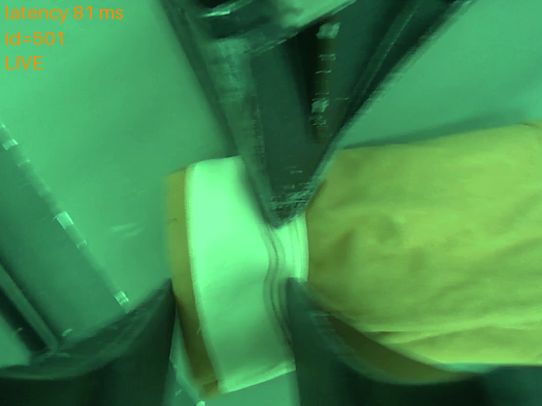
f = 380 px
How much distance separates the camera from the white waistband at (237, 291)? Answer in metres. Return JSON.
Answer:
{"result_m": 0.13}
